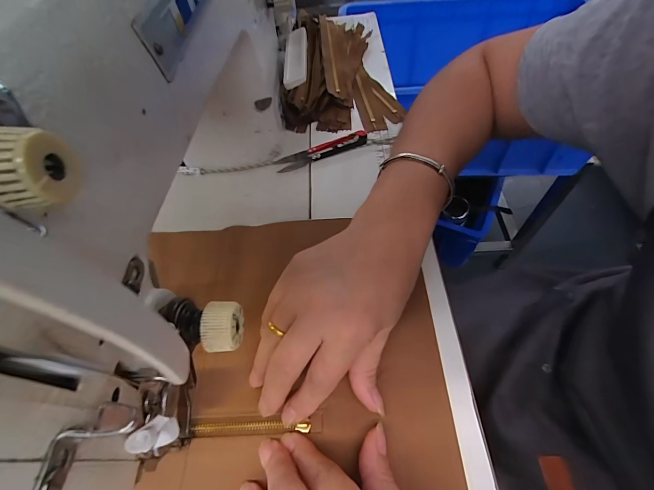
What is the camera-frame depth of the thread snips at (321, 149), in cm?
36.2
